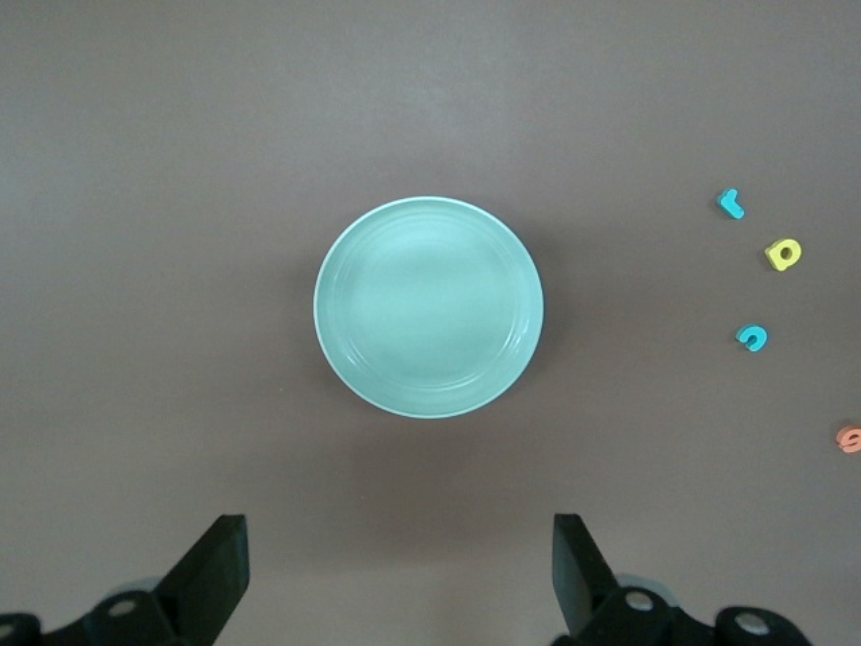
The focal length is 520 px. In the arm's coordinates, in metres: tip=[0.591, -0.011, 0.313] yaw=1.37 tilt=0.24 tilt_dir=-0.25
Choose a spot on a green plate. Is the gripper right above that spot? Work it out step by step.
Green plate: pixel (428, 302)
Spot straight below the gripper: (426, 286)
Gap right in the image: about 0.001 m
Gap up in the image: about -0.014 m
Image right, in the arm's axes = (cos(yaw), sin(yaw)) = (cos(1.37), sin(1.37)) = (0.199, 0.980)
Image up, in the arm's axes = (-sin(yaw), cos(yaw)) = (-0.980, 0.199)
Move = gap right * image right + gap up * image up = 0.001 * (0.199, 0.980) + (-0.014) * (-0.980, 0.199) = (0.014, -0.002) m
Target = tip + move = (0.591, -0.011) + (0.014, -0.002) = (0.605, -0.013) m
Distance to move = sqrt(0.014^2 + (-0.002)^2) = 0.014 m
Lined up (within 0.02 m)? 0.014 < 0.02, so yes
